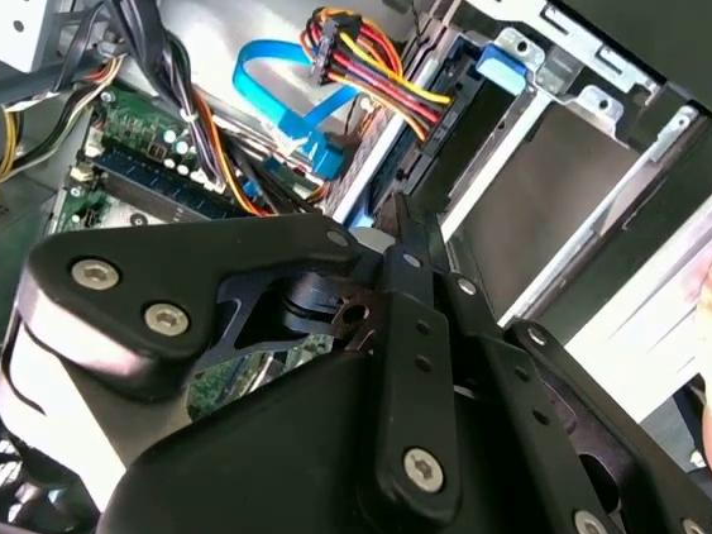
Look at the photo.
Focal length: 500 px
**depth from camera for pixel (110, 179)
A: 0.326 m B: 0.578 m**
A

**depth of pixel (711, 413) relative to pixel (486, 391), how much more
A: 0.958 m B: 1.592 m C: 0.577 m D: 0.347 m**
D

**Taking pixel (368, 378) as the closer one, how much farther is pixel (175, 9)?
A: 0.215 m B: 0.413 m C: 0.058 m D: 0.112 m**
A

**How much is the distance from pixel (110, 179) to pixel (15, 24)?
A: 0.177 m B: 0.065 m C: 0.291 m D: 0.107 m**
A

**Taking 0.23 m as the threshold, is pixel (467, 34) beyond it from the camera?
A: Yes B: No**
B

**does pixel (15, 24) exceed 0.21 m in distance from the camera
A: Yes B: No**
B

